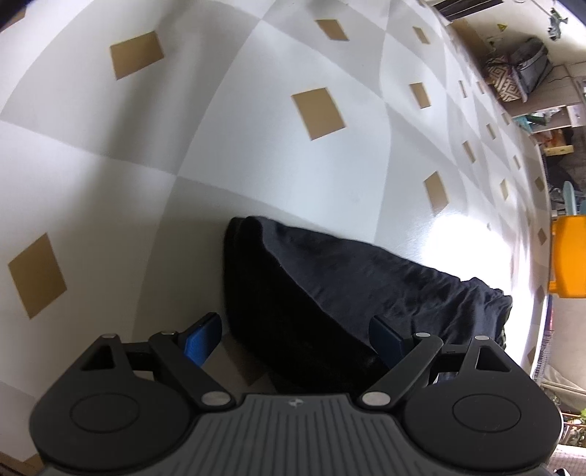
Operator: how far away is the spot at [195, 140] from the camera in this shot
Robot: about 16.6 cm
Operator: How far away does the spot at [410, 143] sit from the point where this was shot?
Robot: about 26.6 cm
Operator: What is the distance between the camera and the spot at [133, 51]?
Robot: about 14.7 cm
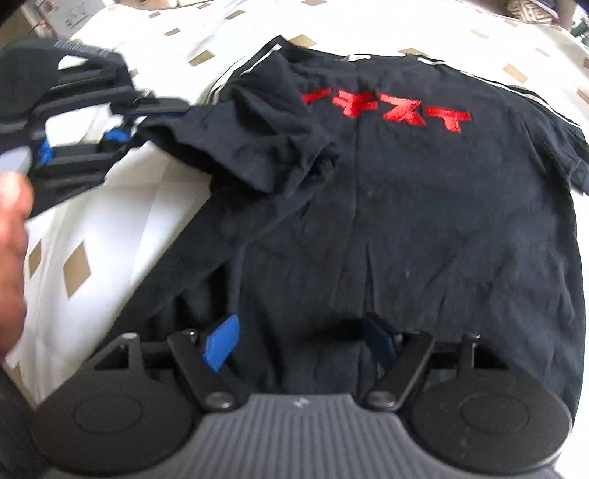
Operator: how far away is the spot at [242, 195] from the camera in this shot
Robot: about 17.3 cm
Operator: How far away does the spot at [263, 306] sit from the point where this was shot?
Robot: about 15.6 cm
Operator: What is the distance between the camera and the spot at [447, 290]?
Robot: about 14.6 cm
